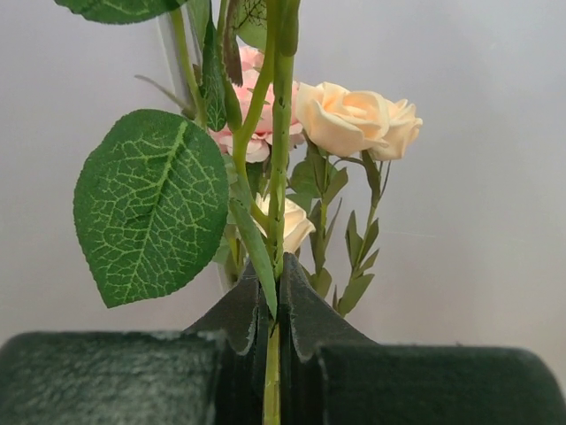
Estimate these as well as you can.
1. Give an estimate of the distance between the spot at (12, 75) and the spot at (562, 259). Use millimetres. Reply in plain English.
The segment joining the spot at (12, 75) and the spot at (562, 259) has a length of 529 millimetres.
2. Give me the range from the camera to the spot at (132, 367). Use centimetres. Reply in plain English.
Seen from the camera, the spot at (132, 367) lies at a depth of 3.1 centimetres.
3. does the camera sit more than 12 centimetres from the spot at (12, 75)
yes
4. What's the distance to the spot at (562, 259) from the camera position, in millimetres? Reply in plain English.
The depth of the spot at (562, 259) is 414 millimetres.
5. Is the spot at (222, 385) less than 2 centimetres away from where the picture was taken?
no
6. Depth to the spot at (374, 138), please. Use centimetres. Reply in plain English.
The depth of the spot at (374, 138) is 20.2 centimetres.
